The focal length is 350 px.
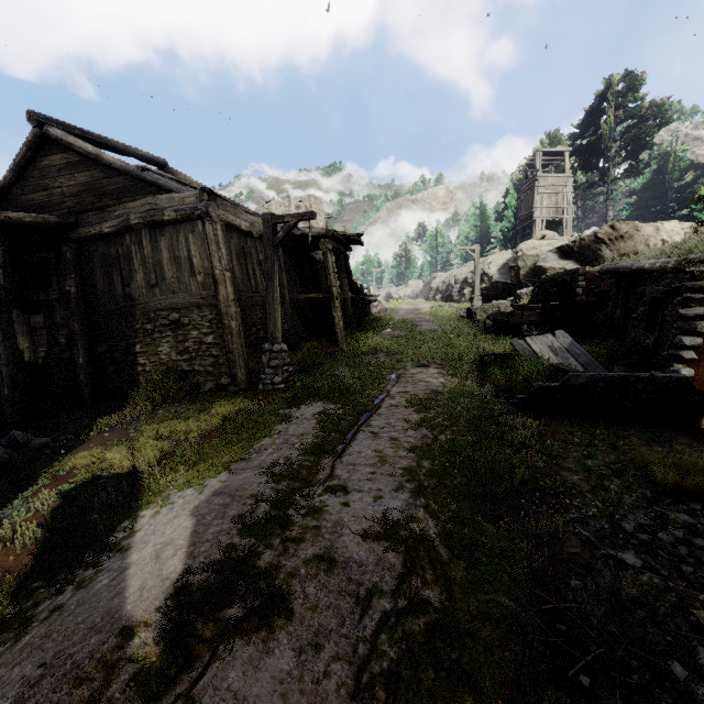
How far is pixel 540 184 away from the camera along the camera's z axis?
32.0m

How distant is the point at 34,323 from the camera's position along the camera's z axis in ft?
36.7

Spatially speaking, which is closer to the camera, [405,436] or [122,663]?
[122,663]

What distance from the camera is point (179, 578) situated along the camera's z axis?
11.4ft

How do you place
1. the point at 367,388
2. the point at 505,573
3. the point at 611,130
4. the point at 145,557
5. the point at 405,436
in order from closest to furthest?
the point at 505,573 → the point at 145,557 → the point at 405,436 → the point at 367,388 → the point at 611,130

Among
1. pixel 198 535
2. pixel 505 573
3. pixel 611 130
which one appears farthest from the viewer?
pixel 611 130

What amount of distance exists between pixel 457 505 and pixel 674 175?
48.8 metres

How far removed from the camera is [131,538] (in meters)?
4.08

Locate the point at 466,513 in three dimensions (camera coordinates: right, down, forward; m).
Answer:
(1.39, 1.95, 4.27)

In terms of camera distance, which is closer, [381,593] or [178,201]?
[381,593]

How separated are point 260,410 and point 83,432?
373 centimetres

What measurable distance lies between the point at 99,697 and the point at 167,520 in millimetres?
1929

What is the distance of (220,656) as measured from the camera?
2740mm

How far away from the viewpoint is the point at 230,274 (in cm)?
1009

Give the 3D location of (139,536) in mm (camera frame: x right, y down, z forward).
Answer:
(-2475, 2143, 4094)

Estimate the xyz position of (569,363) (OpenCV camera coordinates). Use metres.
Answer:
(5.58, 0.30, 9.04)

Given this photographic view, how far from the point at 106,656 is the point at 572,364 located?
32.8 ft

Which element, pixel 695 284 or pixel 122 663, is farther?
pixel 695 284

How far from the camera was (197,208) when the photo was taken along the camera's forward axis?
32.6 feet

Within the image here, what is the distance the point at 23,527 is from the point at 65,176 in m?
10.7

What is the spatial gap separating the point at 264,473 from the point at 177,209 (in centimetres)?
838

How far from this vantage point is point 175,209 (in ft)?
32.9

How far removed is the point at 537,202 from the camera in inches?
1265
